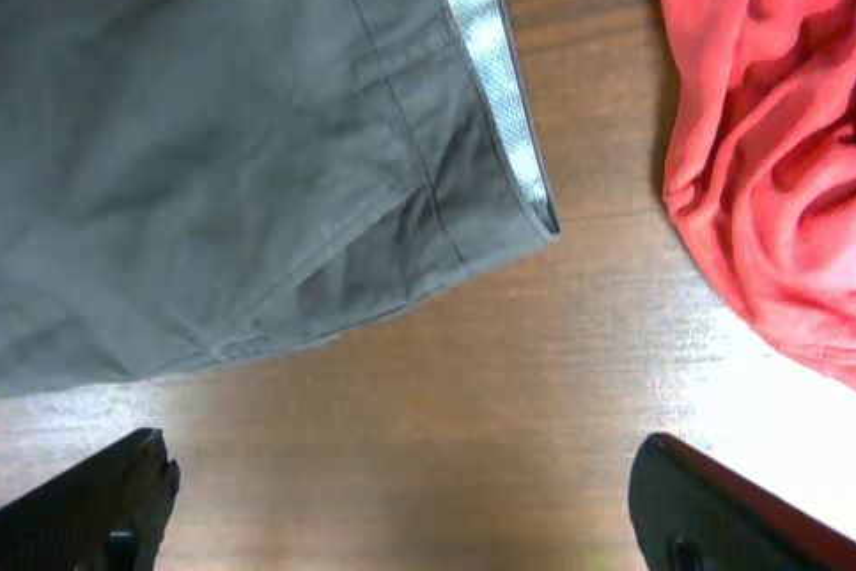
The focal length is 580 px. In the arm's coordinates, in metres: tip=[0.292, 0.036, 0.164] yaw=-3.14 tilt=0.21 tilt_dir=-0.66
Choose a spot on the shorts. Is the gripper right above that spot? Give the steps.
Shorts: pixel (158, 164)
Where the gripper would land: (466, 222)
Offset right in the picture ≈ -0.146 m
Offset up in the picture ≈ 0.019 m
Picture right, in the arm's axes = (cos(yaw), sin(yaw)) = (cos(-3.14), sin(-3.14)) = (-1.000, -0.002)
Picture up, in the arm's axes = (-sin(yaw), cos(yaw)) = (0.002, -1.000)
Move = offset right × picture right + offset up × picture up = -0.146 × (-1.000, -0.002) + 0.019 × (0.002, -1.000) = (0.146, -0.019) m
Goal = tip + move = (0.292, 0.036) + (0.146, -0.019) = (0.438, 0.017) m
Length of the move = √(0.146² + (-0.019)²) = 0.147 m
Lined up (within 0.02 m)? 0.147 ≥ 0.02, so no
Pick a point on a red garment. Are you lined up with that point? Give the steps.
Red garment: pixel (814, 128)
Where the gripper would land: (466, 222)
Offset right in the picture ≈ 0.121 m
Offset up in the picture ≈ 0.044 m
Picture right, in the arm's axes = (cos(yaw), sin(yaw)) = (cos(-3.14), sin(-3.14)) = (-1.000, -0.002)
Picture up, in the arm's axes = (-sin(yaw), cos(yaw)) = (0.002, -1.000)
Move = offset right × picture right + offset up × picture up = 0.121 × (-1.000, -0.002) + 0.044 × (0.002, -1.000) = (-0.121, -0.044) m
Goal = tip + move = (0.292, 0.036) + (-0.121, -0.044) = (0.171, -0.008) m
Length of the move = √((-0.121)² + (-0.044)²) = 0.129 m
Lined up (within 0.02 m)? 0.129 ≥ 0.02, so no
